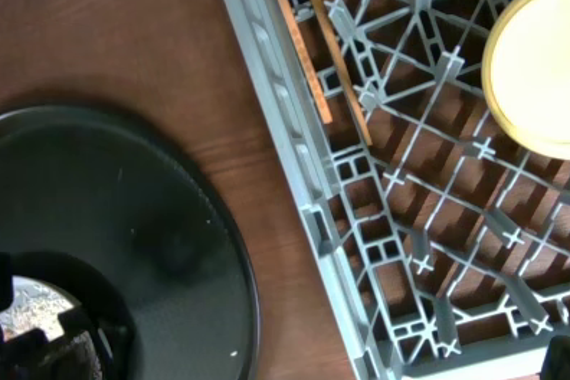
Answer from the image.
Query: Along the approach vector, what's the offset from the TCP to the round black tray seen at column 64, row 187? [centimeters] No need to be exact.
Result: 31 cm
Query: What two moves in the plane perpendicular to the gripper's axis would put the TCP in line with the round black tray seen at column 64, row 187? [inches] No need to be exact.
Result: 9 in to the left and 4 in down
